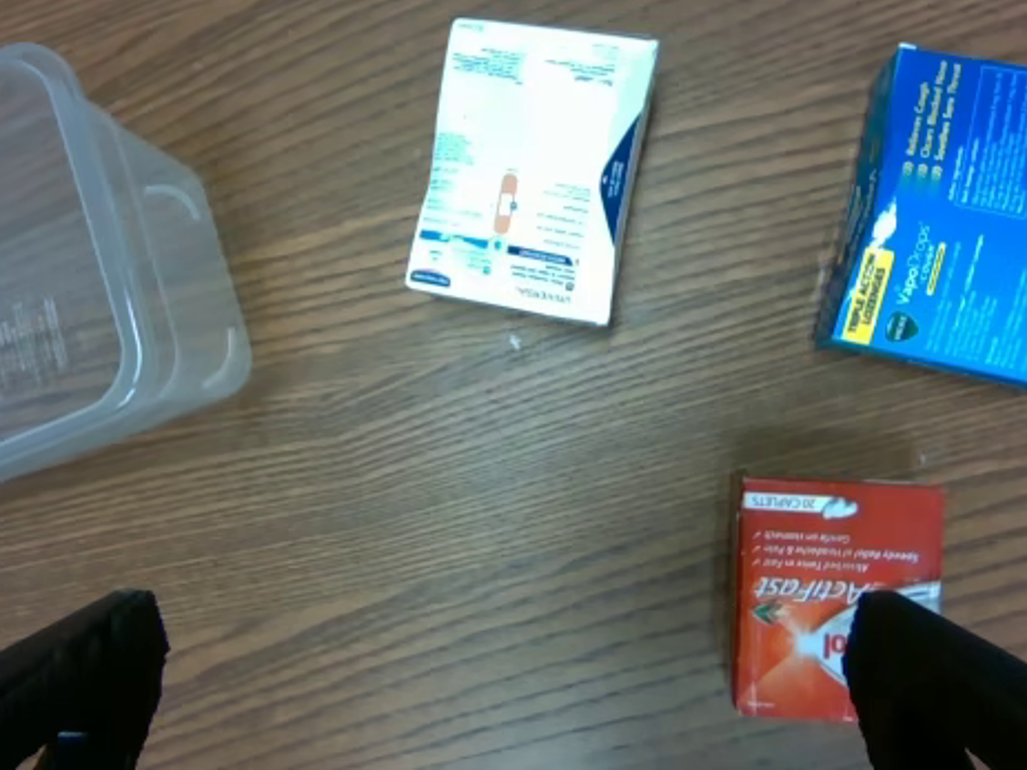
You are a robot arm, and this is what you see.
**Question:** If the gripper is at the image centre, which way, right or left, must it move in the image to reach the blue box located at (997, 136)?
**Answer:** right

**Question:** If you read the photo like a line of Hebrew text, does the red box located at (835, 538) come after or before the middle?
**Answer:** before

